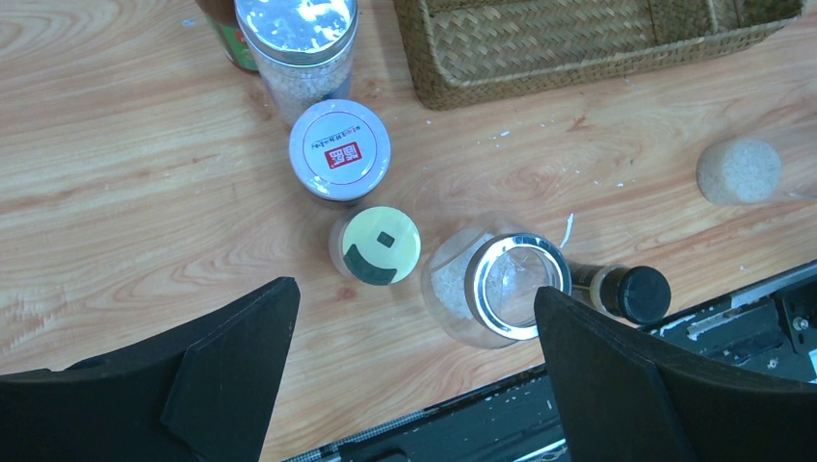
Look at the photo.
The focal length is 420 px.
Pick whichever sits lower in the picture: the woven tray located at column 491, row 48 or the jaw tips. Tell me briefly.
The jaw tips are lower in the picture.
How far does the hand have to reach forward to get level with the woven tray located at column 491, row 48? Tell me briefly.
About 28.5 cm, forward only.
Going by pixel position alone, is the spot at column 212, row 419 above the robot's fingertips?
No.
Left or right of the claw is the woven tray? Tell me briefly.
Right!
